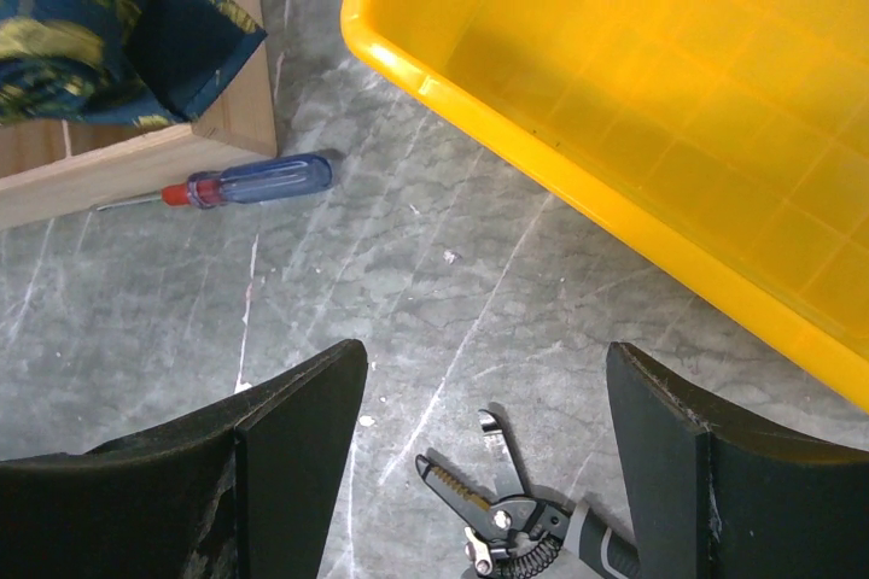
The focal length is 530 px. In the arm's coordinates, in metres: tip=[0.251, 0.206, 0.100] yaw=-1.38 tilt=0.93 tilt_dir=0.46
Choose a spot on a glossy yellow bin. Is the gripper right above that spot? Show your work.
Glossy yellow bin: pixel (771, 135)
Where the gripper would land: (563, 331)
Offset right in the picture ≈ 0.086 m
Offset up in the picture ≈ 0.079 m
Picture right, in the arm's axes = (cos(yaw), sin(yaw)) = (cos(-1.38), sin(-1.38)) = (0.190, -0.982)
Picture up, in the arm's axes = (-sin(yaw), cos(yaw)) = (0.982, 0.190)
Move = offset right × picture right + offset up × picture up = 0.086 × (0.190, -0.982) + 0.079 × (0.982, 0.190) = (0.094, -0.069) m
Target = tip + move = (0.251, 0.206) + (0.094, -0.069) = (0.345, 0.137) m
Length of the move = √(0.094² + (-0.069)²) = 0.117 m
Lined up (within 0.02 m)? 0.117 ≥ 0.02, so no
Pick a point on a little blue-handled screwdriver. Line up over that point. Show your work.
Little blue-handled screwdriver: pixel (295, 175)
Where the gripper would land: (563, 331)
Offset right in the picture ≈ -0.133 m
Offset up in the picture ≈ 0.077 m
Picture right, in the arm's axes = (cos(yaw), sin(yaw)) = (cos(-1.38), sin(-1.38)) = (0.190, -0.982)
Picture up, in the arm's axes = (-sin(yaw), cos(yaw)) = (0.982, 0.190)
Move = offset right × picture right + offset up × picture up = -0.133 × (0.190, -0.982) + 0.077 × (0.982, 0.190) = (0.050, 0.145) m
Target = tip + move = (0.251, 0.206) + (0.050, 0.145) = (0.301, 0.351) m
Length of the move = √(0.050² + 0.145²) = 0.153 m
Lined up before moving (within 0.02 m)? 0.153 ≥ 0.02, so no
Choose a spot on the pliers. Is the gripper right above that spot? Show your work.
Pliers: pixel (519, 530)
Where the gripper would land: (563, 331)
Offset right in the picture ≈ -0.018 m
Offset up in the picture ≈ -0.089 m
Picture right, in the arm's axes = (cos(yaw), sin(yaw)) = (cos(-1.38), sin(-1.38)) = (0.190, -0.982)
Picture up, in the arm's axes = (-sin(yaw), cos(yaw)) = (0.982, 0.190)
Move = offset right × picture right + offset up × picture up = -0.018 × (0.190, -0.982) + (-0.089) × (0.982, 0.190) = (-0.091, 0.001) m
Target = tip + move = (0.251, 0.206) + (-0.091, 0.001) = (0.160, 0.207) m
Length of the move = √((-0.091)² + 0.001²) = 0.091 m
Lined up (within 0.02 m)? 0.091 ≥ 0.02, so no
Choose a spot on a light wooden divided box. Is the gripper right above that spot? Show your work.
Light wooden divided box: pixel (64, 168)
Where the gripper would land: (563, 331)
Offset right in the picture ≈ -0.223 m
Offset up in the picture ≈ 0.077 m
Picture right, in the arm's axes = (cos(yaw), sin(yaw)) = (cos(-1.38), sin(-1.38)) = (0.190, -0.982)
Picture up, in the arm's axes = (-sin(yaw), cos(yaw)) = (0.982, 0.190)
Move = offset right × picture right + offset up × picture up = -0.223 × (0.190, -0.982) + 0.077 × (0.982, 0.190) = (0.033, 0.234) m
Target = tip + move = (0.251, 0.206) + (0.033, 0.234) = (0.284, 0.440) m
Length of the move = √(0.033² + 0.234²) = 0.236 m
Lined up (within 0.02 m)? 0.236 ≥ 0.02, so no
